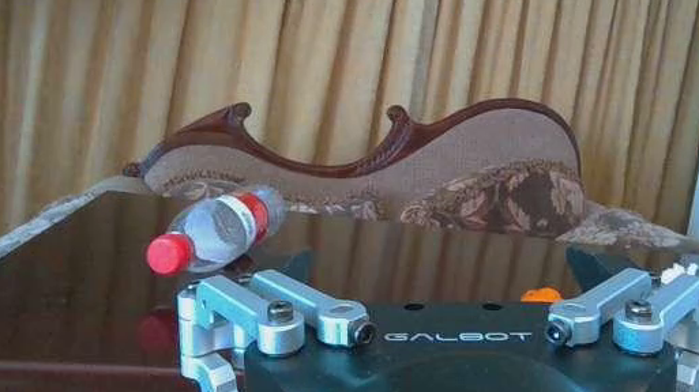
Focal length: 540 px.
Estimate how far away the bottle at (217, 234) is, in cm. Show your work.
Physical size ≈ 6.7 cm
Edges: (197, 201), (232, 259)
Apparent size = √((232 − 197)² + (259 − 201)²) = 68 px
Distance = focal length × physical size / apparent size = 540 × 6.7 / 68 = 53.2 cm
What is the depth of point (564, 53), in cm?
277.9
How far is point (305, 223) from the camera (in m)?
0.723
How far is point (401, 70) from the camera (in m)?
2.511
